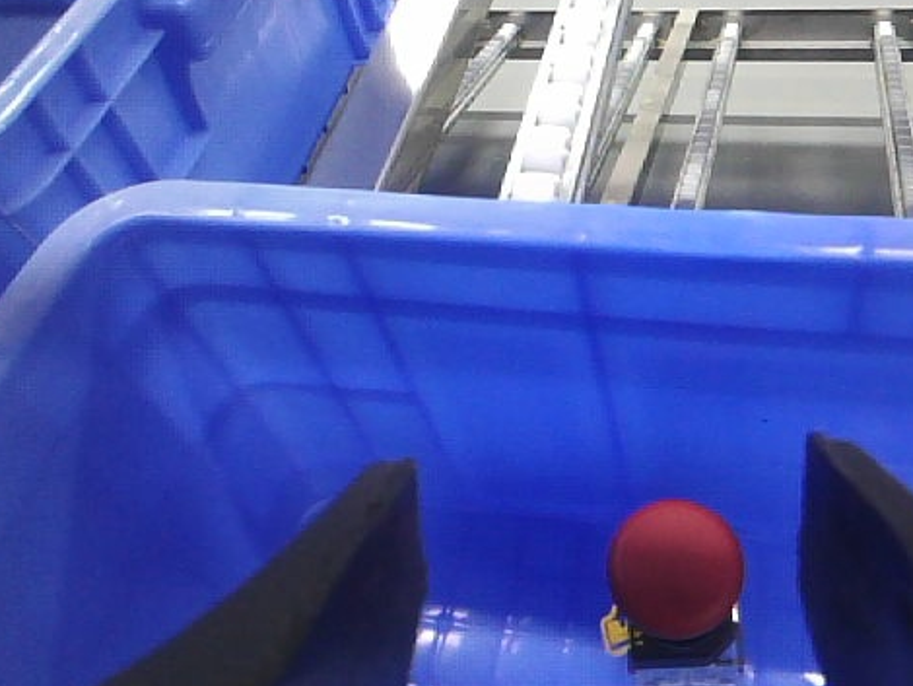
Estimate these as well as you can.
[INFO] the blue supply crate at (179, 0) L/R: left
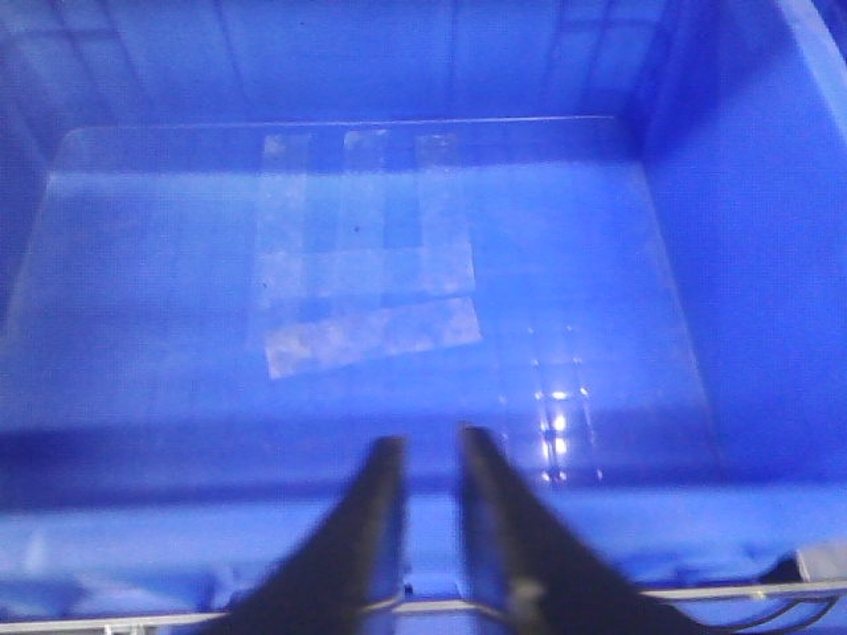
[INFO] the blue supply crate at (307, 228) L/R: left
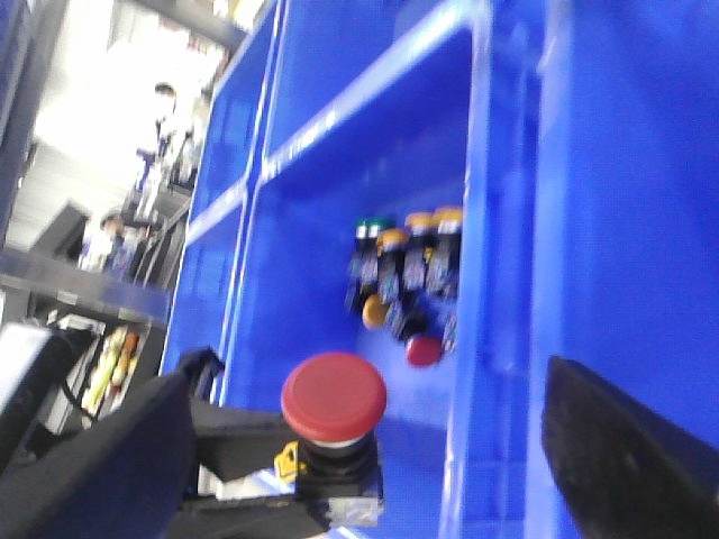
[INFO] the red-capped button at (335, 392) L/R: left
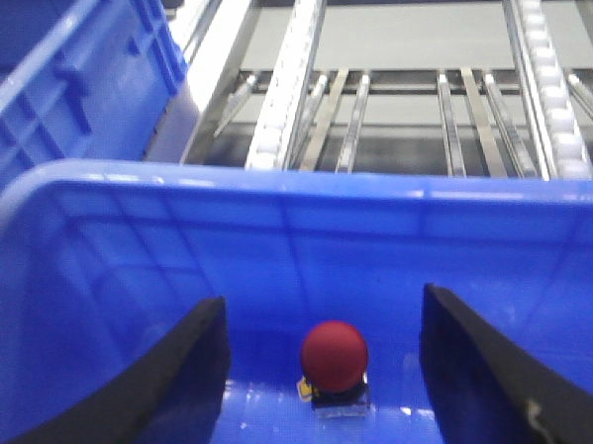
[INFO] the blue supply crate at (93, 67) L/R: left
